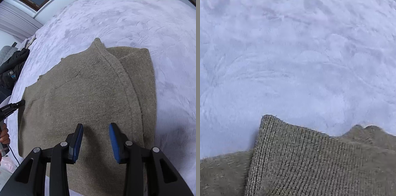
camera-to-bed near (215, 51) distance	17.7 cm
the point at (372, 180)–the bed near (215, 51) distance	17.2 cm
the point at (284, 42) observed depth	21.4 cm
